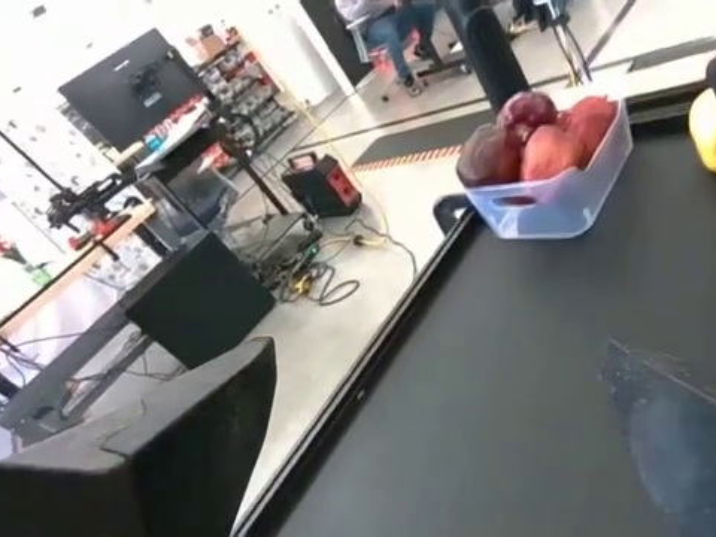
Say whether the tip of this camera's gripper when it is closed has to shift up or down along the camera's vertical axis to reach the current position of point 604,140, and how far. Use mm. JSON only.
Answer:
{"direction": "up", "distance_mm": 157}

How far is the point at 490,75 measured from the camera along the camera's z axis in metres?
1.461

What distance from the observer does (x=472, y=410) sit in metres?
0.420

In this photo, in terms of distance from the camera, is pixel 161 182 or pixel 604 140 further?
pixel 161 182

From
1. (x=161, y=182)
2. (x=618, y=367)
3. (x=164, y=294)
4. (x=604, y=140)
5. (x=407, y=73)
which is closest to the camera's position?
(x=618, y=367)

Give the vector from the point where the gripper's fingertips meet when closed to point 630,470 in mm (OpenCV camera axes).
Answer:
(163, 115, 197)

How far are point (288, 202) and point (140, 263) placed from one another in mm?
1242

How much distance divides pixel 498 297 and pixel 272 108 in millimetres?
5353

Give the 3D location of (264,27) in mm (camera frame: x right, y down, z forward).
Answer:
(-1021, -2666, 5437)

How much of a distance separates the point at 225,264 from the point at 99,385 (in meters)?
1.127

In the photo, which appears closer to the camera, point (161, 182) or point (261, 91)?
point (161, 182)

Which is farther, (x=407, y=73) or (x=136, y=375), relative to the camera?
(x=407, y=73)

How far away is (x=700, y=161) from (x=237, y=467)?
21.90 inches

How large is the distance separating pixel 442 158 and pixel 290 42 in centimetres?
346.2

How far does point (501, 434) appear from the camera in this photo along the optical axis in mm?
385

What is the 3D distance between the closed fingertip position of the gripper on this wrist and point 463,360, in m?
0.379

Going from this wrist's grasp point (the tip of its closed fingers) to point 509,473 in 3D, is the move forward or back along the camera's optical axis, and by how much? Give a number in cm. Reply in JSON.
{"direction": "forward", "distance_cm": 24.8}

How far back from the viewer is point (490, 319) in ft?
1.603

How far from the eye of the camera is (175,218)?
2992 mm

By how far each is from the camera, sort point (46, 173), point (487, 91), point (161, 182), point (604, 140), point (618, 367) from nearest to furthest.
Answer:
1. point (618, 367)
2. point (604, 140)
3. point (487, 91)
4. point (161, 182)
5. point (46, 173)

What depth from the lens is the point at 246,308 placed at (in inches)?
107.93

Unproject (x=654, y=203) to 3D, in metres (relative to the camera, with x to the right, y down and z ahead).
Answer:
(0.302, -0.066, 0.468)

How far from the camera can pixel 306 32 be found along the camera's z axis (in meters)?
5.611

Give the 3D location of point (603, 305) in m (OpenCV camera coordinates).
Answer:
(0.220, 0.033, 0.416)

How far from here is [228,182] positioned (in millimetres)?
3688

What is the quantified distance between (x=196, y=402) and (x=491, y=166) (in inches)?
18.81

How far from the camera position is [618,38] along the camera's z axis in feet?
9.155
